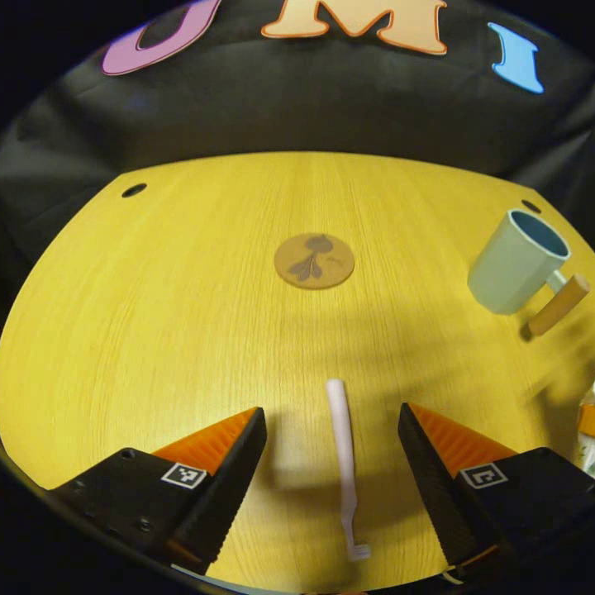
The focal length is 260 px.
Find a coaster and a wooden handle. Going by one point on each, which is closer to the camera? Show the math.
Coaster: pixel (314, 254), depth ~ 26.1 cm
Wooden handle: pixel (542, 319), depth ~ 18.3 cm
Depths: 18.3 < 26.1
Closer: wooden handle
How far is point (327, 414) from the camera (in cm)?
16.5
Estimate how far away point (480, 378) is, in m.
0.19
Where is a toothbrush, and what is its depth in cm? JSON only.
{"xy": [336, 397], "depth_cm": 16.5}
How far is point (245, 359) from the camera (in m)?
0.18
